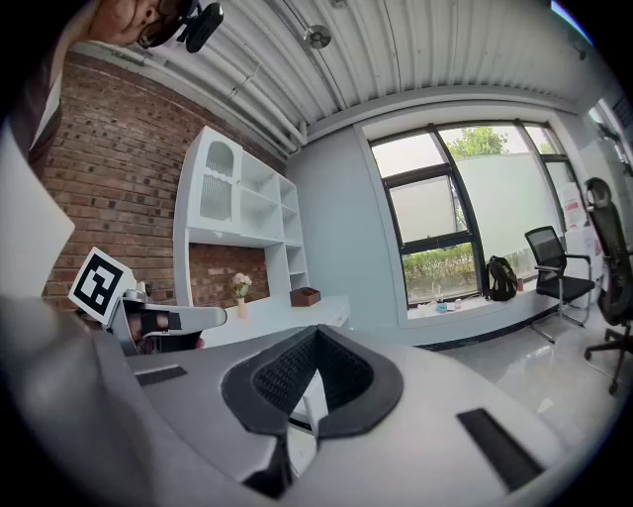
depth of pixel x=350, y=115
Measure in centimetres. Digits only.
143.8
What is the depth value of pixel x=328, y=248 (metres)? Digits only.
1.583
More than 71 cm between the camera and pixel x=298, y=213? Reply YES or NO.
YES
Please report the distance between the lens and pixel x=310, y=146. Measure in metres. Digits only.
1.789
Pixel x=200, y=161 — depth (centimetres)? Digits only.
58.6
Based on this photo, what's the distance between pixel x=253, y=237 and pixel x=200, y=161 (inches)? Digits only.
20.8
